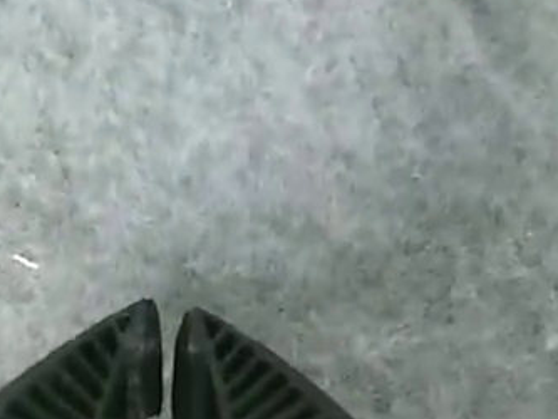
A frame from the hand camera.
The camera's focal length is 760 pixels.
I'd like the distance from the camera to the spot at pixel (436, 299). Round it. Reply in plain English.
6 inches or so.
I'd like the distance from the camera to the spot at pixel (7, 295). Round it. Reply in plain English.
5 inches or so.
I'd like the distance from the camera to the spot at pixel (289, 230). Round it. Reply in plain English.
6 inches or so.
